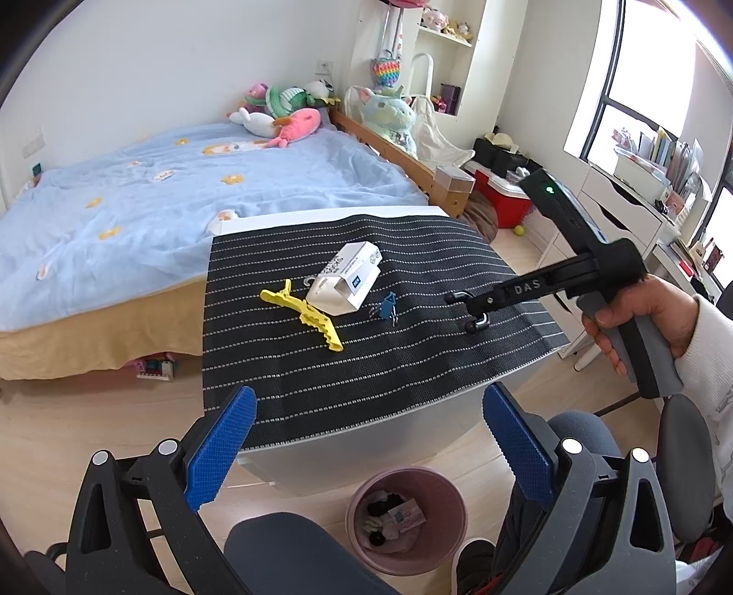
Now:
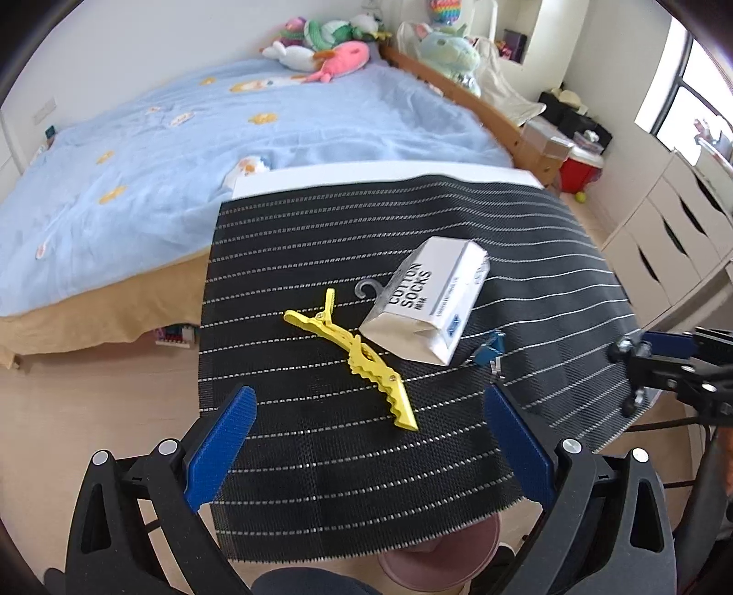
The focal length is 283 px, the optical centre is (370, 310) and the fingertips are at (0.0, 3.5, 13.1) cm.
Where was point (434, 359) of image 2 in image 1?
[350, 307]
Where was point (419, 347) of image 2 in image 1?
[339, 299]
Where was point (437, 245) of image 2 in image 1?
[350, 246]
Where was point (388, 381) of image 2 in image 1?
[323, 321]
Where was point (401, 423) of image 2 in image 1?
[331, 345]
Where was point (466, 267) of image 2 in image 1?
[363, 253]
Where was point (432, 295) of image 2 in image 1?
[342, 266]
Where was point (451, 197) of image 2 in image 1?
[371, 227]
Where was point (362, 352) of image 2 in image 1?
[307, 308]
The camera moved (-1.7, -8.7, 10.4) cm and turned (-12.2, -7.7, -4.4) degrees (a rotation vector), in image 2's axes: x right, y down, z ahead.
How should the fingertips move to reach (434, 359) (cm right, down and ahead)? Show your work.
In image 1: (350, 307)
Lens distortion: small
Without the rotation = (350, 307) rotated by (12.2, 7.7, 4.4) degrees = (391, 246)
Disparity in y = 246 - 359 = -113 px
Pixels from centre = 246 - 310 = -64 px
Depth = (focal length × move down - pixels from centre × move ahead) / disparity = (283 × (-8.7) - (-64) × 10.4) / (-113) = (-2462.1 - (-665.6)) / (-113) = -1796.5 / (-113) = 15.9 cm
Right of the camera = (x - centre x) × depth / focal length = (434 - 370) × 15.9 / 283 = 3.6 cm
Down from the camera = (y - centre y) × depth / focal length = (359 - 310) × 15.9 / 283 = 2.8 cm
Offset = (right, down, depth) - fingertips = (3.6, 2.8, 15.9) - (0.0, 3.5, 13.1) = (3.6, -0.7, 2.8) cm
Is that point where the fingertips would close? no
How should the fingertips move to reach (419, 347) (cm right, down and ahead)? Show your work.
In image 1: (339, 299)
Lens distortion: small
Without the rotation = (339, 299) rotated by (12.2, 7.7, 4.4) degrees = (380, 236)
Disparity in y = 236 - 347 = -111 px
Pixels from centre = 236 - 310 = -74 px
Depth = (focal length × move down - pixels from centre × move ahead) / disparity = (283 × (-8.7) - (-74) × 10.4) / (-111) = (-2462.1 - (-769.6)) / (-111) = -1692.5 / (-111) = 15.2 cm
Right of the camera = (x - centre x) × depth / focal length = (419 - 370) × 15.2 / 283 = 2.6 cm
Down from the camera = (y - centre y) × depth / focal length = (347 - 310) × 15.2 / 283 = 2.0 cm
Offset = (right, down, depth) - fingertips = (2.6, 2.0, 15.2) - (0.0, 3.5, 13.1) = (2.6, -1.5, 2.1) cm
Is that point where the fingertips would close? no
